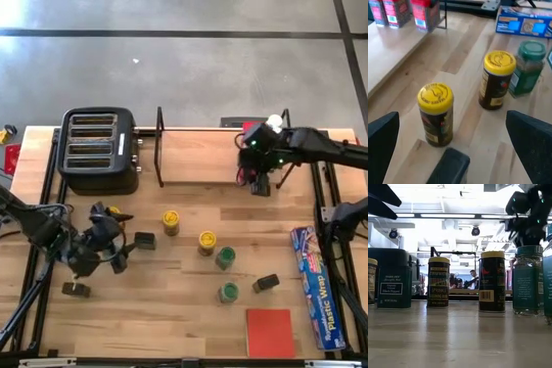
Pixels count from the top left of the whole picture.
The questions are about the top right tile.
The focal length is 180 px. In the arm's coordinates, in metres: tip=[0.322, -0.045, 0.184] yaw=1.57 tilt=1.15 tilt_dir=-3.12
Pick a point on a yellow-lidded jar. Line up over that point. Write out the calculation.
Yellow-lidded jar: pixel (434, 114)
Going straight down, the gripper lands at: (449, 181)
Offset right in the picture ≈ -0.015 m
Offset up in the picture ≈ 0.076 m
Picture right, in the arm's axes = (cos(yaw), sin(yaw)) = (cos(1.57), sin(1.57)) = (0.001, 1.000)
Picture up, in the arm's axes = (-sin(yaw), cos(yaw)) = (-1.000, 0.001)
Move = offset right * picture right + offset up * picture up = -0.015 * (0.001, 1.000) + 0.076 * (-1.000, 0.001) = (-0.076, -0.015) m
Goal = tip + move = (0.322, -0.045) + (-0.076, -0.015) = (0.246, -0.060) m
Length of the move = sqrt((-0.076)^2 + (-0.015)^2) = 0.077 m
Lined up already (within 0.02 m)? 0.077 >= 0.02, so no
